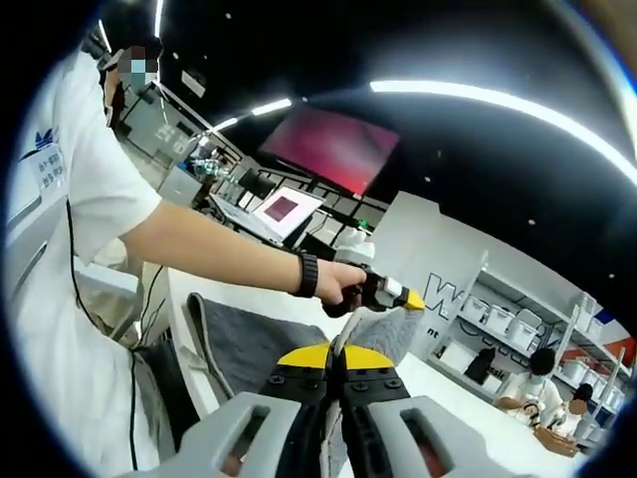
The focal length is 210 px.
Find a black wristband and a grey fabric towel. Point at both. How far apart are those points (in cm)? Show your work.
Black wristband: at (307, 274), depth ≈ 28.9 cm
Grey fabric towel: at (264, 344), depth ≈ 29.0 cm
Difference in the image plane ≈ 13.1 cm
Depth difference = 29.0 - 28.9 = 0.1 cm
Distance = sqrt(difference in the image plane^2 + depth difference^2) = sqrt(13.1^2 + 0.1^2) = 13.1 cm
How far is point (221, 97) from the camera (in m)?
3.385
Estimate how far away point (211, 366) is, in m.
0.174
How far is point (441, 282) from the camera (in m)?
2.608
